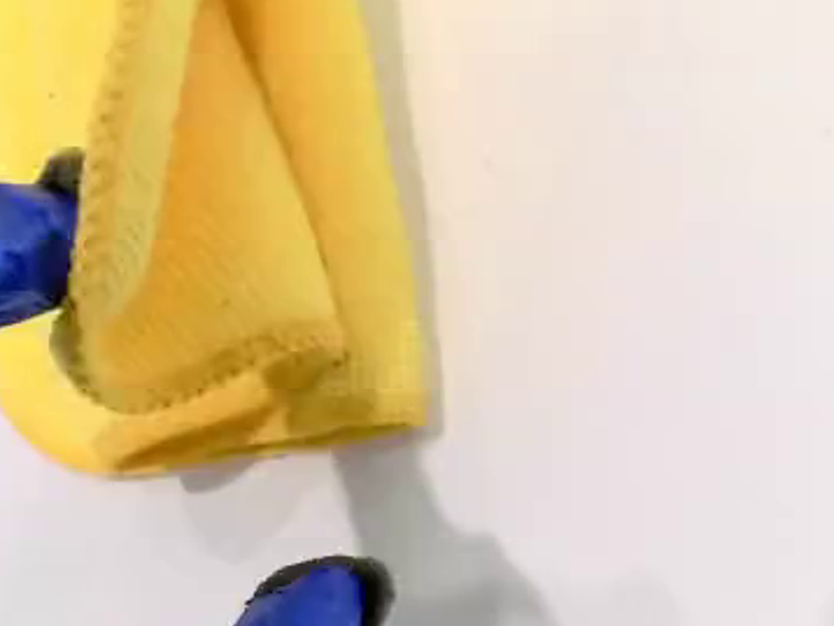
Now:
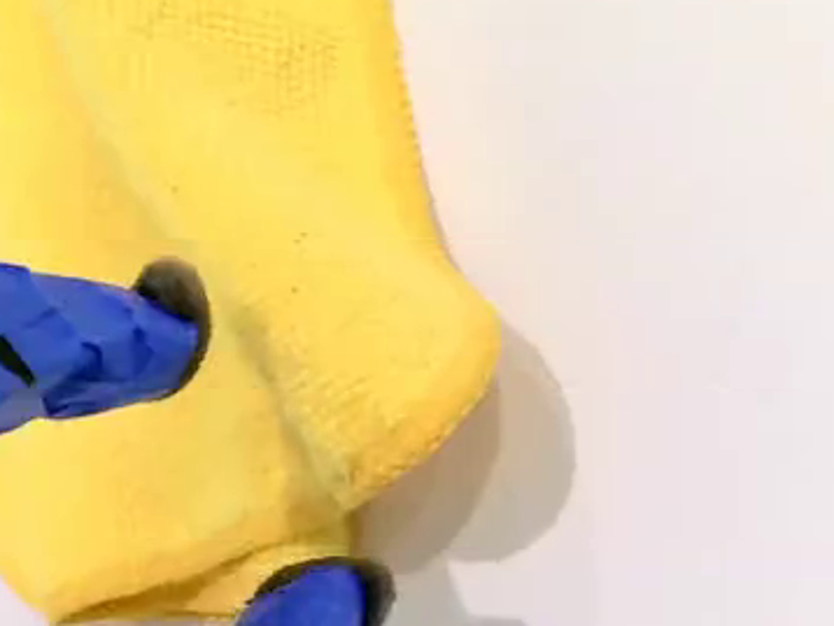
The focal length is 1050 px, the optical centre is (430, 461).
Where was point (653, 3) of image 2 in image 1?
out of view
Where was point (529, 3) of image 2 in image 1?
out of view
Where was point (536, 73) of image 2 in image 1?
out of view
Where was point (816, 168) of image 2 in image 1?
out of view
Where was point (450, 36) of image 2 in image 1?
out of view
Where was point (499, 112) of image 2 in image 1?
out of view
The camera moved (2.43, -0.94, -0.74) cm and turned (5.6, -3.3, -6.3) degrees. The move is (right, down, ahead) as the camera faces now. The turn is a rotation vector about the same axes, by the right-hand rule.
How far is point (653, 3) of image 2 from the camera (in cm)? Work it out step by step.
Same point in image 1: out of view, so can't triangulate
Depth ~ 14.4 cm
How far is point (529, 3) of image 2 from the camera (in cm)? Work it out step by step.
Same point in image 1: out of view, so can't triangulate
Depth ~ 15.5 cm
